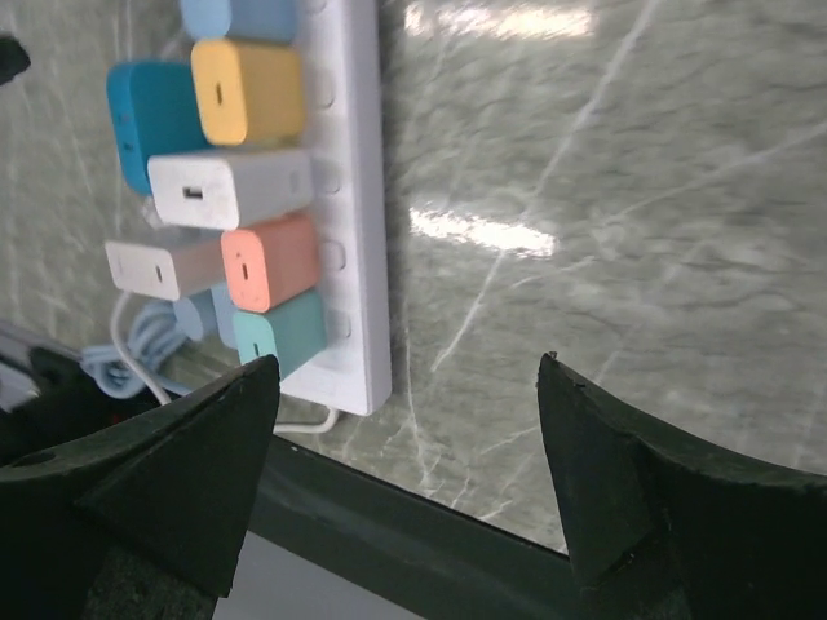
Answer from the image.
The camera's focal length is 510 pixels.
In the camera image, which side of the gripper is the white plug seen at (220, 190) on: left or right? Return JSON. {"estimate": "left"}
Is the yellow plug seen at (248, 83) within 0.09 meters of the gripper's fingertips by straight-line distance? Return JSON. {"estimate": false}
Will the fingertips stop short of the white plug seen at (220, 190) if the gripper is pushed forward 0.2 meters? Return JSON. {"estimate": false}
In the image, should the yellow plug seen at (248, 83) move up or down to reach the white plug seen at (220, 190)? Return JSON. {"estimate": "down"}
